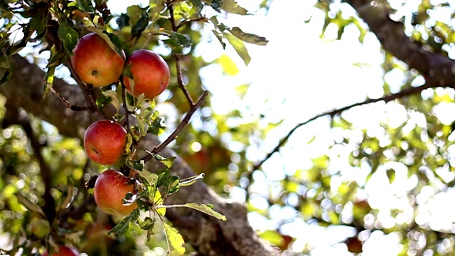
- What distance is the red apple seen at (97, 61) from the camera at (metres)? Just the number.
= 1.25
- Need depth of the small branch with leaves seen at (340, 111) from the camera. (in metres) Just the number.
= 1.95
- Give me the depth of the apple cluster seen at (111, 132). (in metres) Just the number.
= 1.22
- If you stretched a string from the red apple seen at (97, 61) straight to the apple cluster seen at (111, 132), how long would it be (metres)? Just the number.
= 0.10
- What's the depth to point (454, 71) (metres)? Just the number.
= 1.83
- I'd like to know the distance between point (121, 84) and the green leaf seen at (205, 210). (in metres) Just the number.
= 0.25
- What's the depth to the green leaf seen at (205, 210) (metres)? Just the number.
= 1.18
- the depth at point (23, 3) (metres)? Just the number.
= 1.25
